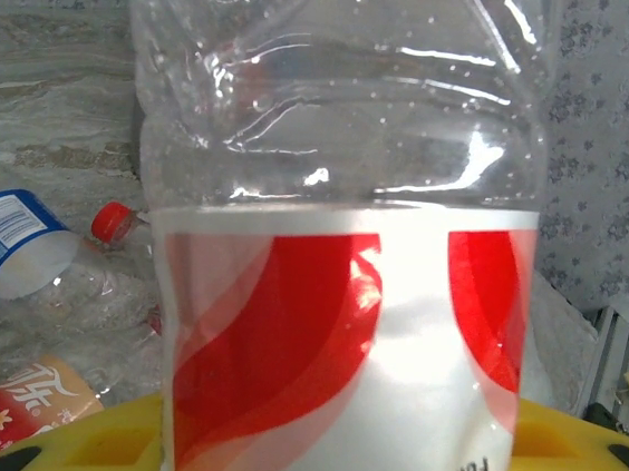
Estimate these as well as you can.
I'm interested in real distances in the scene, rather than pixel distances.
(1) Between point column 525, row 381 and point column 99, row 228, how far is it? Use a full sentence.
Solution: The estimated distance from point column 525, row 381 to point column 99, row 228 is 43.9 centimeters.
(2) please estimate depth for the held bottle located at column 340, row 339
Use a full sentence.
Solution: The image puts the held bottle located at column 340, row 339 at a depth of 4.6 centimeters.
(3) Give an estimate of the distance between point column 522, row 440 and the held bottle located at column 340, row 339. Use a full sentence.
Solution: In the real scene, point column 522, row 440 and the held bottle located at column 340, row 339 are separated by 4.5 centimeters, point to point.
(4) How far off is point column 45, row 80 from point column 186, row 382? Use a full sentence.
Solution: In the real scene, point column 186, row 382 and point column 45, row 80 are separated by 47.6 centimeters, point to point.
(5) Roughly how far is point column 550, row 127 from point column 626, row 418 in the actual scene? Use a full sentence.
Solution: From point column 550, row 127 to point column 626, row 418 it is 38.2 centimeters.
